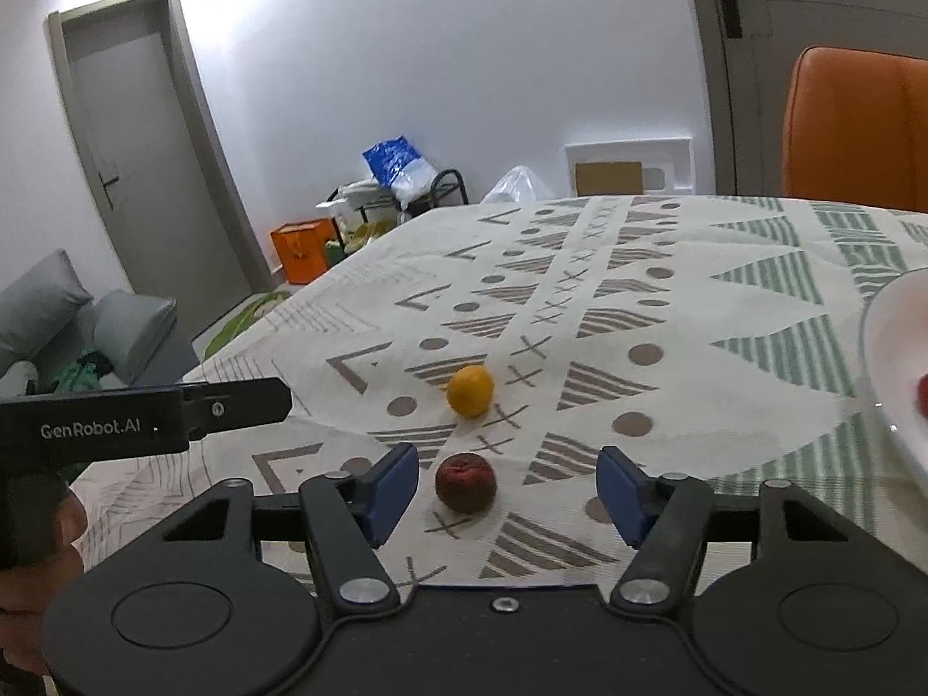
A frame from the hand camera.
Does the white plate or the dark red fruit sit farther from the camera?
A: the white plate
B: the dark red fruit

B

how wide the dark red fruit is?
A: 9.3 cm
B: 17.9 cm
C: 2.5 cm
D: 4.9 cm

C

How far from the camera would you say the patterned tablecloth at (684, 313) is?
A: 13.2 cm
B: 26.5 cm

B

